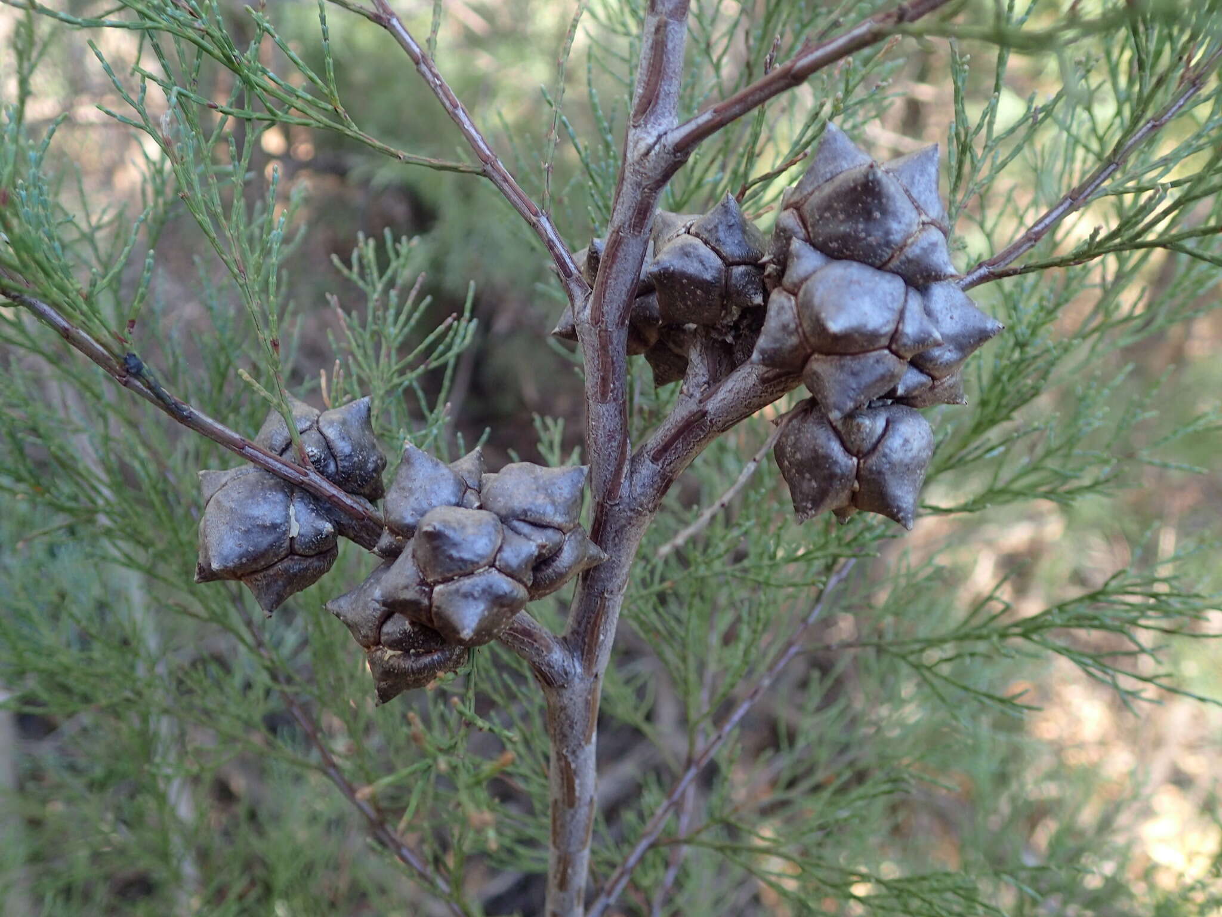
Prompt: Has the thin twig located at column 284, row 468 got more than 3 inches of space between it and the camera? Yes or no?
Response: Yes

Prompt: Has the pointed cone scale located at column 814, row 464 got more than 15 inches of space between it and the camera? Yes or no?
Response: No

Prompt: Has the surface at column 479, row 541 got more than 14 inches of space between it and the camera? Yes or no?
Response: No

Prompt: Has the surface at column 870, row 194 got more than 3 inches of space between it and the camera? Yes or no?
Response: Yes

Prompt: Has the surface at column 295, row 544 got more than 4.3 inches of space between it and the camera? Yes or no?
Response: Yes

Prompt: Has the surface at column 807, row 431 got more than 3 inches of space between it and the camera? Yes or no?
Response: Yes

